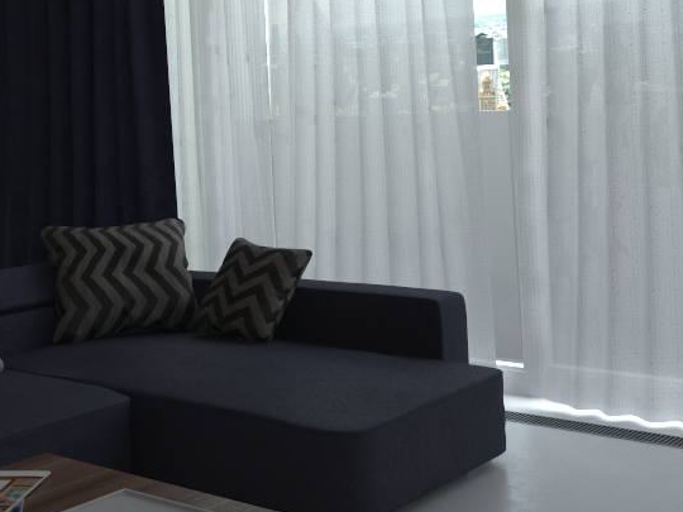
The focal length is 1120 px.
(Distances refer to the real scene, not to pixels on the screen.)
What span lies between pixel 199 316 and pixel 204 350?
358mm

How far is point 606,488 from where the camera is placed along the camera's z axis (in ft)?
11.4

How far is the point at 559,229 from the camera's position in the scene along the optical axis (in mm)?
4199

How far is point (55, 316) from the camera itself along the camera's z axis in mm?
4398

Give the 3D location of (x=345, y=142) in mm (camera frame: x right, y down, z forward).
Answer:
(20, -492, 4838)

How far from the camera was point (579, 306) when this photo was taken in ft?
13.8

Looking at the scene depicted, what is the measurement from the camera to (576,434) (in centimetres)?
403

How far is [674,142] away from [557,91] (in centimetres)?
46

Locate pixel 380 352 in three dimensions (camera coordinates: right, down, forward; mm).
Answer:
(135, 333, 4050)

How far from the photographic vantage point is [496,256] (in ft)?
15.0

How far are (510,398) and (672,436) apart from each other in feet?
2.42

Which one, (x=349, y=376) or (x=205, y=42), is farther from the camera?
(x=205, y=42)

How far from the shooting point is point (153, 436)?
3.57m

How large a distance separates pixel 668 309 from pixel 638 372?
0.87 feet

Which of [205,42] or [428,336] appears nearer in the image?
[428,336]

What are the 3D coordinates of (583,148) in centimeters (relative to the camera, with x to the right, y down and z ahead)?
(89, -39, 410)

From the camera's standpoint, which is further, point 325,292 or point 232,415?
point 325,292

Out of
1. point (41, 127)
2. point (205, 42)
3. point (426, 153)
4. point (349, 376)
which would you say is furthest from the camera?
point (41, 127)

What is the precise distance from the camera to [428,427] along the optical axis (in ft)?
11.0

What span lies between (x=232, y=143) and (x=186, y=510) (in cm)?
309

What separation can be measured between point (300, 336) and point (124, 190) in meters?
1.78

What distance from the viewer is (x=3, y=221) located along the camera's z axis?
250 inches

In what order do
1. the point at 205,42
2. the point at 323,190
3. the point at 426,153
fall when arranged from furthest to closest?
the point at 205,42 > the point at 323,190 > the point at 426,153
